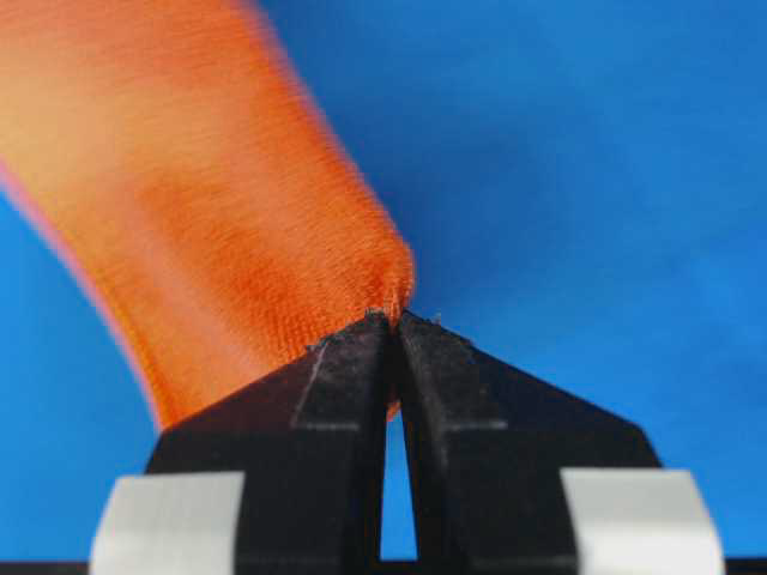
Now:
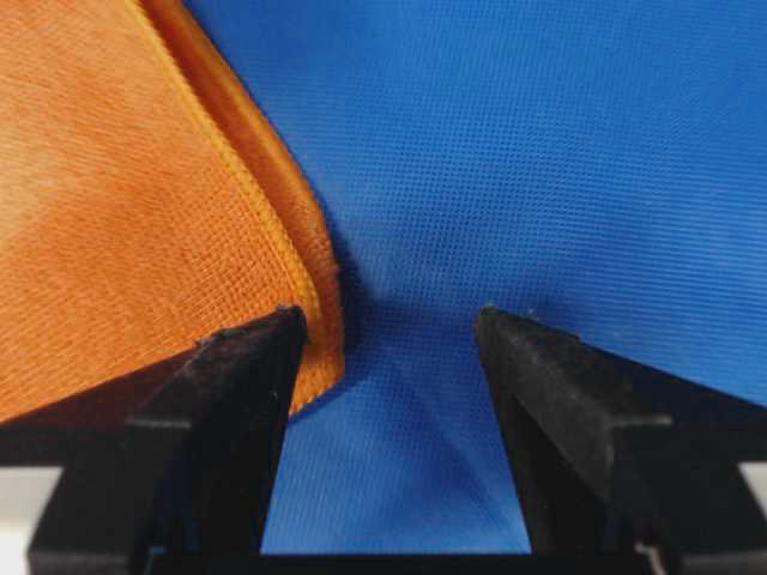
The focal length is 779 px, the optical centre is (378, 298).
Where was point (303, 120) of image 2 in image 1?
out of view
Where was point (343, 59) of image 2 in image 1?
out of view
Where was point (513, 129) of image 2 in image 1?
out of view
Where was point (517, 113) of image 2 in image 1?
out of view
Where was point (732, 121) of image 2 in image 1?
out of view
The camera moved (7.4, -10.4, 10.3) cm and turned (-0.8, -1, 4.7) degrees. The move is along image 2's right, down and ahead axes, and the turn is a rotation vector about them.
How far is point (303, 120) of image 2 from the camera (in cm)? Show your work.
In image 1: out of view, so can't triangulate
Estimated depth ~ 20.5 cm
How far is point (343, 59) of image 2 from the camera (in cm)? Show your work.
In image 1: out of view, so can't triangulate
Estimated depth ~ 20.7 cm
